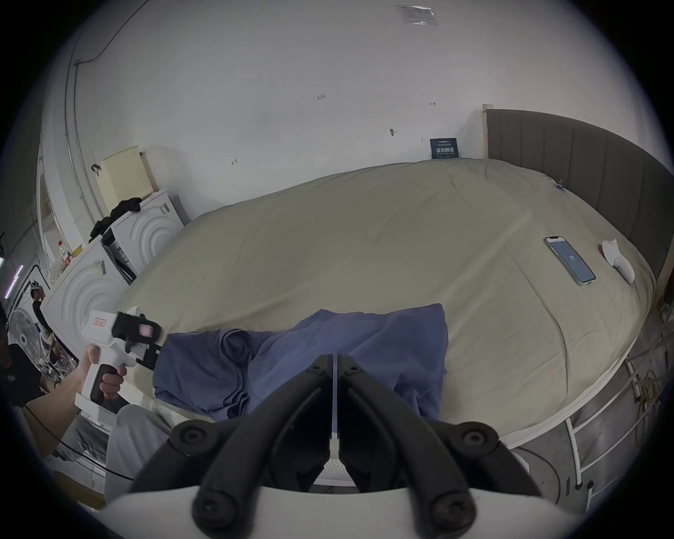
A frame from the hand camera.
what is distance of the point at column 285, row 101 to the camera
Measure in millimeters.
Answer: 829
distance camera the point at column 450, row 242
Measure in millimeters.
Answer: 342
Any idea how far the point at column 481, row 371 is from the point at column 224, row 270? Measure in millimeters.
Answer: 557
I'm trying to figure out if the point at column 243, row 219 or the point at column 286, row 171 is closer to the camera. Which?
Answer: point at column 243, row 219
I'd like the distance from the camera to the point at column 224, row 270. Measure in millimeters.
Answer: 467
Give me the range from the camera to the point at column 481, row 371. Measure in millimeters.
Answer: 166
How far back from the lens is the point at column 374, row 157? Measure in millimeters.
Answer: 1024
